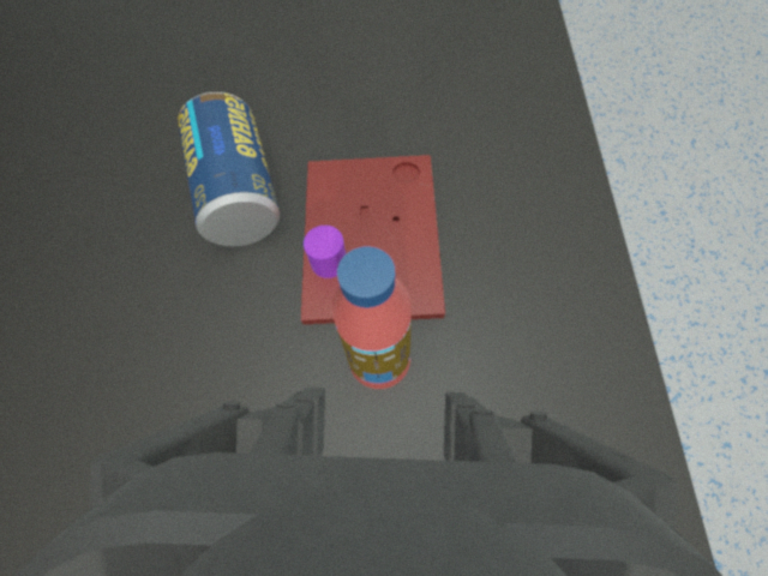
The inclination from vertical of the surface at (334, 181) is 90°.
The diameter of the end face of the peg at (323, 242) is 0.030 m.
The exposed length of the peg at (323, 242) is 0.031 m.
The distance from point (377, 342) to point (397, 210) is 0.177 m.
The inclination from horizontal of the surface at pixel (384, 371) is 90°.
